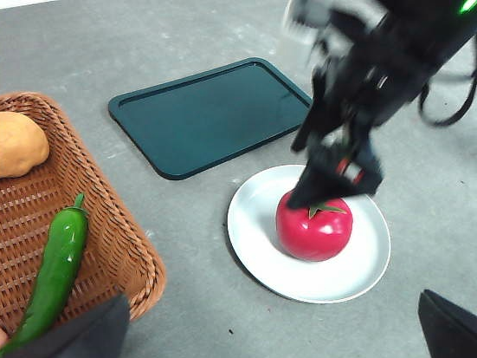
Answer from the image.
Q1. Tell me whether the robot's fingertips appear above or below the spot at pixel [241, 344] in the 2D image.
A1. above

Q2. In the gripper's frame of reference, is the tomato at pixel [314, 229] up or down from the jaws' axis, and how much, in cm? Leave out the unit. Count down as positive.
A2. 8.3

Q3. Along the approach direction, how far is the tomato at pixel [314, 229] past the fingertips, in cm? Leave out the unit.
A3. 25.0

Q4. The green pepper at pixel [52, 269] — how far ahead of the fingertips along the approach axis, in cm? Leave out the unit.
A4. 19.3

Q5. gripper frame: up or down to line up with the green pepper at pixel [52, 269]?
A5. down

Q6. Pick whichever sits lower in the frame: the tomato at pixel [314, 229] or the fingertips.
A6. the fingertips

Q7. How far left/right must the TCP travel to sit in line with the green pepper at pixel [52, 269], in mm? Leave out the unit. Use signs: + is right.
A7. -192

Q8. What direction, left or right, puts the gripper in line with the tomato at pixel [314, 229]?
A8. right

